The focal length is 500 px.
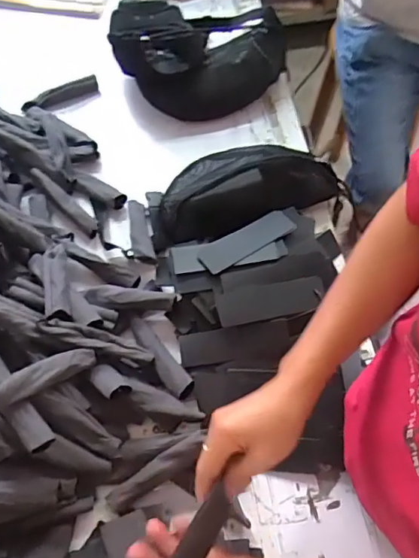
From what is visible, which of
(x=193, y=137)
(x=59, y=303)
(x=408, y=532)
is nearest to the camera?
(x=408, y=532)

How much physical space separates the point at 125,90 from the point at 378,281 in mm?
743

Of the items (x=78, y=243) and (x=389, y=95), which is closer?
(x=78, y=243)

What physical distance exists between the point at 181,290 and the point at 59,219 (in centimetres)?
25.5

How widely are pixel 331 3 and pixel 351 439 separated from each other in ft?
6.629

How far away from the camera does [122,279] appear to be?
0.786m

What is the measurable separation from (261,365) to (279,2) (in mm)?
1688

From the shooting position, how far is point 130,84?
1013 mm

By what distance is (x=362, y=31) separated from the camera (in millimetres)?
1083

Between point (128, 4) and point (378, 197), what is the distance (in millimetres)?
678

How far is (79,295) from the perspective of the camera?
73.9cm

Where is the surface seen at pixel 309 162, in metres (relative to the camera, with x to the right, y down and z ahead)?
(0.156, -0.178, 0.790)

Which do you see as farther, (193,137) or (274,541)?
(193,137)

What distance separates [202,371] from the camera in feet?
2.224

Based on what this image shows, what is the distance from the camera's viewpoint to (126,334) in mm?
744

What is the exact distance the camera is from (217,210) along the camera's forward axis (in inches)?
31.70

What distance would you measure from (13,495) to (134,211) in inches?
18.19

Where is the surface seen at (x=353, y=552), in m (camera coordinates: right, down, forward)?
(0.177, 0.337, 0.590)

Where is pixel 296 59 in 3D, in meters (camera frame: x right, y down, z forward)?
(0.305, -0.759, 1.799)

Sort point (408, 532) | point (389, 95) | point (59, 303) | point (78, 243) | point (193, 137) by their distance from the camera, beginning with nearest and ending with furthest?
1. point (408, 532)
2. point (59, 303)
3. point (78, 243)
4. point (193, 137)
5. point (389, 95)

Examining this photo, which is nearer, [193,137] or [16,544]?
[16,544]

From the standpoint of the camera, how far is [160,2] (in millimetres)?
1079

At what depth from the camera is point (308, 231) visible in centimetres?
76.6
